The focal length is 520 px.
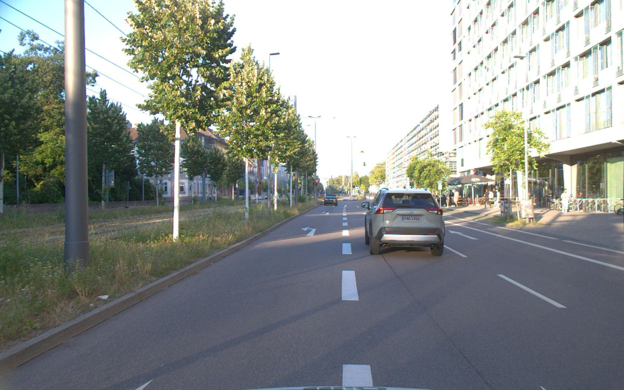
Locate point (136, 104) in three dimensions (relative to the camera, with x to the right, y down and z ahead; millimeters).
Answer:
(-4492, -2065, 13083)

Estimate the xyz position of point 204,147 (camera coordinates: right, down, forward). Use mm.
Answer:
(-11662, -4387, 54174)

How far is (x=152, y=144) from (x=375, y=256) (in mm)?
33872

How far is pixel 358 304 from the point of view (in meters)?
7.30

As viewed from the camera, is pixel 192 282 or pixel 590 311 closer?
pixel 590 311

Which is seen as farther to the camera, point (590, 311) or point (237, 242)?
point (237, 242)

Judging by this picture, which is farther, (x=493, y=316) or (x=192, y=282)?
(x=192, y=282)

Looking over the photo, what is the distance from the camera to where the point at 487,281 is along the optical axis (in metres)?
9.22

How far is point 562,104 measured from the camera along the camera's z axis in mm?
39080

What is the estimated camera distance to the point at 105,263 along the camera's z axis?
8.68m

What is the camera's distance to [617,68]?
31.2 m

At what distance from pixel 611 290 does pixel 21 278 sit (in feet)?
28.8

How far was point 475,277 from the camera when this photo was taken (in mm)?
9780

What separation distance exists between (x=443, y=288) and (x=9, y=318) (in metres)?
6.15

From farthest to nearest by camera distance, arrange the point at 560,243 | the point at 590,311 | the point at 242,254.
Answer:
1. the point at 560,243
2. the point at 242,254
3. the point at 590,311

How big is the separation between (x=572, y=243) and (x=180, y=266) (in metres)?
13.2

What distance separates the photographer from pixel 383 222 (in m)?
12.2

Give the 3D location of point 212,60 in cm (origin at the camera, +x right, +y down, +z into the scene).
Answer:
(-267, -319, 1335)

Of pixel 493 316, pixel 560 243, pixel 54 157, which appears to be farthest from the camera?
pixel 54 157

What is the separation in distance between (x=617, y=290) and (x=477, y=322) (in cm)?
378

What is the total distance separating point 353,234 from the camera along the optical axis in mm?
19371

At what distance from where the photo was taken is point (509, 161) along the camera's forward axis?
30068 mm

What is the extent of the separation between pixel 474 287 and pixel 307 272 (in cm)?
311
